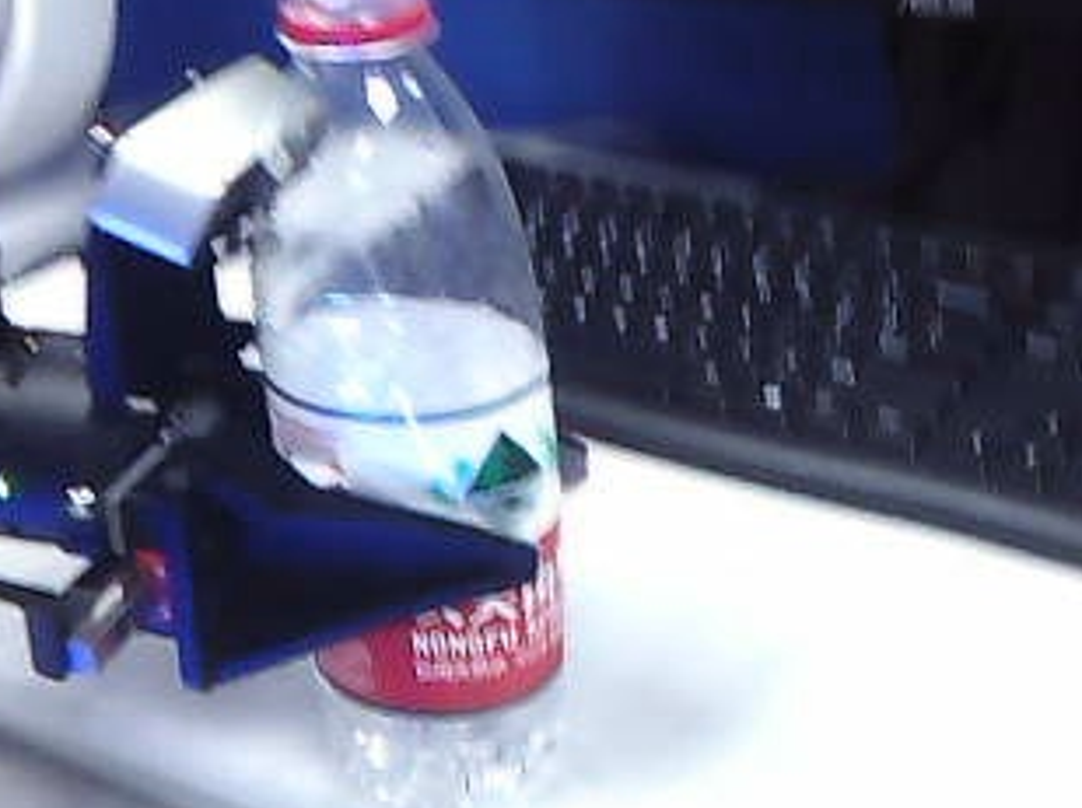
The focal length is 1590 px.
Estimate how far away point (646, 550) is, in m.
0.53
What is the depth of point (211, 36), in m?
0.99
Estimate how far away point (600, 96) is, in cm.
84.1
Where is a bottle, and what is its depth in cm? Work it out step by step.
Pixel: (404, 355)
Edges: (268, 385), (546, 348)
Size in pixels = √((546 − 268)² + (385 − 348)²) = 280 px
Real size ≈ 6.5 cm
Depth = focal length × real size ÷ size in pixels = 1590 × 6.5 ÷ 280 = 36.9 cm
